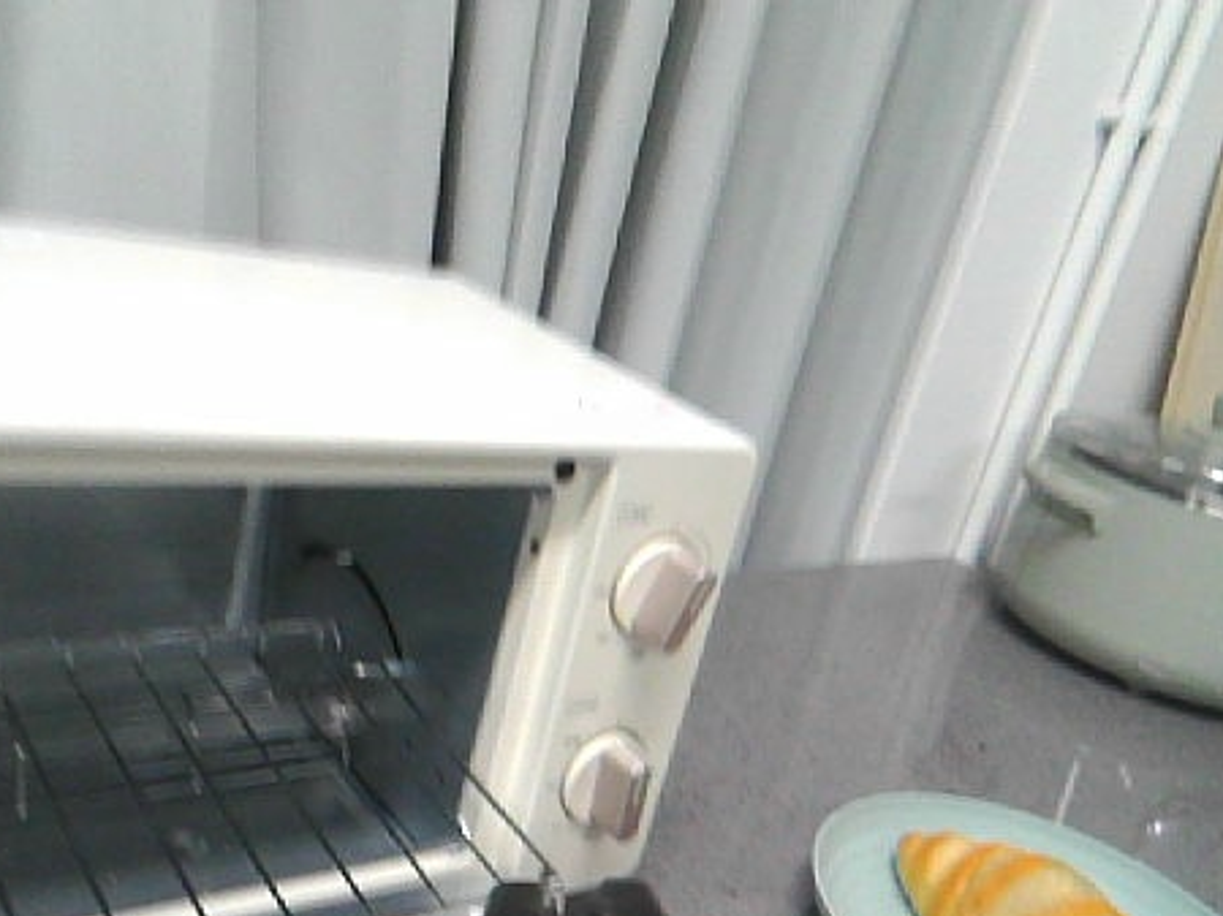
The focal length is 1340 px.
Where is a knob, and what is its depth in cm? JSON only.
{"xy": [607, 781], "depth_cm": 46.4}
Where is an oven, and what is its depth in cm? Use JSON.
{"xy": [197, 612], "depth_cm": 59.5}
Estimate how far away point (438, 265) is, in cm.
72.3
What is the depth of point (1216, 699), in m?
0.875
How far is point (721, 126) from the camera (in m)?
0.756
